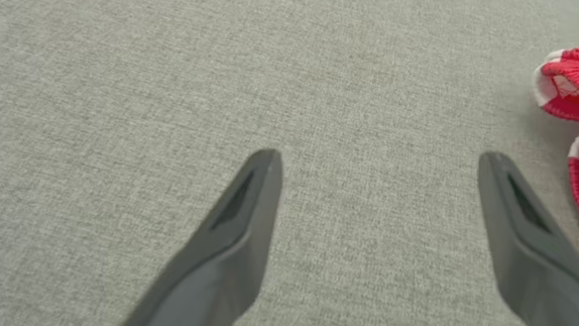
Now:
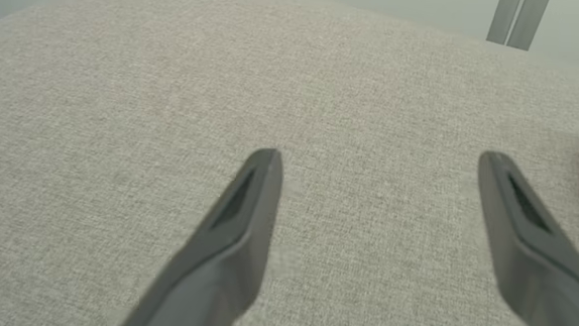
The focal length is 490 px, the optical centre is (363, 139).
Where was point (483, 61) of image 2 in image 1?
out of view
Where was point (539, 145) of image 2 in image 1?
[496, 91]
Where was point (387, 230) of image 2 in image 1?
[282, 217]
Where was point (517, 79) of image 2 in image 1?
[477, 2]
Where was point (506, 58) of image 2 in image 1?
out of view
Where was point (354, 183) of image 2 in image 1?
[243, 147]
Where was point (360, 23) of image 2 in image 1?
out of view
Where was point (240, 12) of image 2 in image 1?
out of view
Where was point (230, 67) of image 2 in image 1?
out of view
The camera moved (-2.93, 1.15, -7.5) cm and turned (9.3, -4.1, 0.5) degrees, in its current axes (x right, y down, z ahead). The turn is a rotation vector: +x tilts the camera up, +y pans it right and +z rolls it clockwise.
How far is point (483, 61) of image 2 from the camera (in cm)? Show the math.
Match in image 1: out of view, so can't triangulate
Estimated depth ≈ 43.9 cm
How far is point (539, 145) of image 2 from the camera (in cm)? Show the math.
Match in image 1: (496, 91)
Lens distortion: small
Corrected for the turn = (496, 91) rotated by (-9.3, 4.1, -0.5) degrees = (534, 169)
Disparity in y = 169 - 145 = 24 px
Pixels from centre = 169 - 139 = 30 px
Depth = (focal length * move down - pixels from centre * move ahead) / disparity = (490 * 1.15 - 30 * (-7.5)) / 24 = (563.5 - (-225)) / 24 = 788.5 / 24 = 32.9 cm
